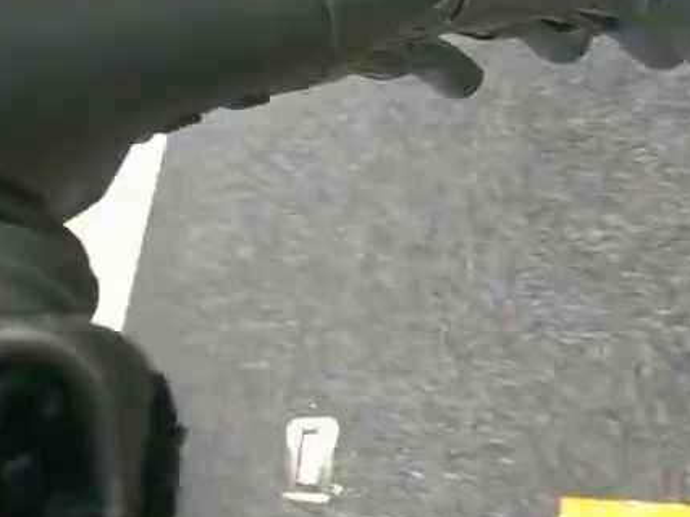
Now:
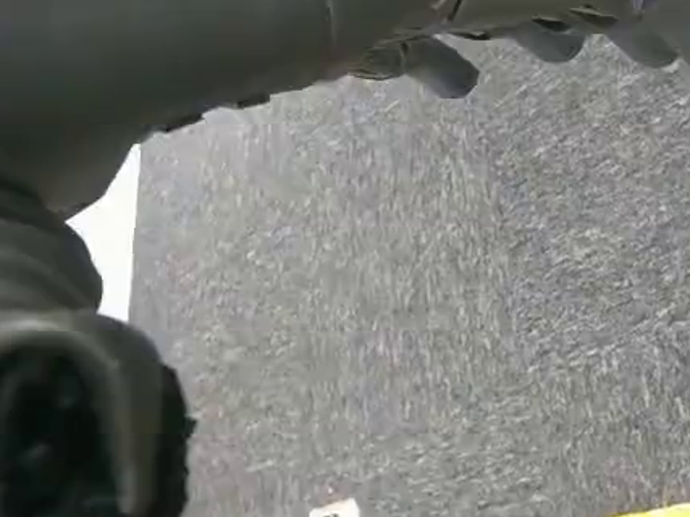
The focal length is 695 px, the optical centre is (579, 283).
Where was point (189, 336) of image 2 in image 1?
[208, 225]
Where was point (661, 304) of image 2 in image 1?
[664, 305]
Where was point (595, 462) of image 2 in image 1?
[567, 442]
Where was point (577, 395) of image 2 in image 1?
[565, 373]
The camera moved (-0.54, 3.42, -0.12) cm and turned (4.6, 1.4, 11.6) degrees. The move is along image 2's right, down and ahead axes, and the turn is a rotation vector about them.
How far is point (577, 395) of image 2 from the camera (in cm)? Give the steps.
Match in image 1: (565, 373)
Lens distortion: small
Without the rotation = (565, 373) rotated by (-4.6, -1.4, -11.6) degrees = (572, 433)
Parallax in y = 433 - 395 = 38 px
Pixels from centre = 433 - 283 = 150 px
Depth = (focal length × move down - pixels from centre × move ahead) / parallax = (695 × 3.42 - 150 × (-0.12)) / 38 = (2376.9 - (-18)) / 38 = 2394.9 / 38 = 63.0 cm
